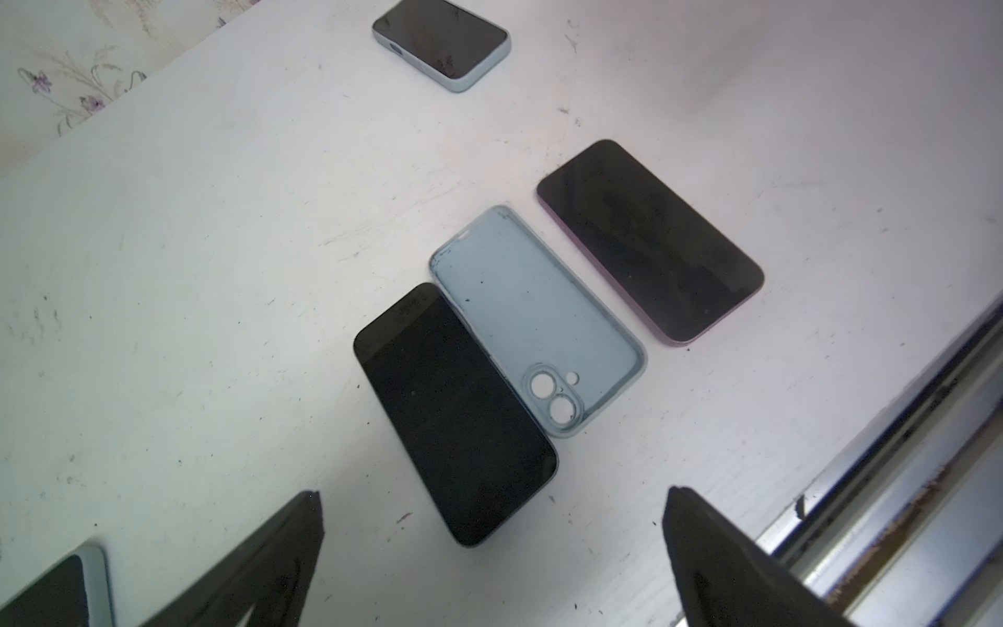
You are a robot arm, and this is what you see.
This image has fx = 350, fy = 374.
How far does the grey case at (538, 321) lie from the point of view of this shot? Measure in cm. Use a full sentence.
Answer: The range from the camera to the grey case at (538, 321) is 23.3 cm.
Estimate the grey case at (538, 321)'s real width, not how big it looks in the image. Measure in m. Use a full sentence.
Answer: The breadth of the grey case at (538, 321) is about 0.076 m.
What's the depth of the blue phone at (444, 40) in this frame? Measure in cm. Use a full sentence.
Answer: The z-distance from the camera to the blue phone at (444, 40) is 33.6 cm.
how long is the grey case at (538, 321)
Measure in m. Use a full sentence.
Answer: Lengthwise, the grey case at (538, 321) comes in at around 0.152 m.
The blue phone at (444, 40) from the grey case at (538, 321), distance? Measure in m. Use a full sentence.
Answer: The distance from the blue phone at (444, 40) to the grey case at (538, 321) is 0.278 m.
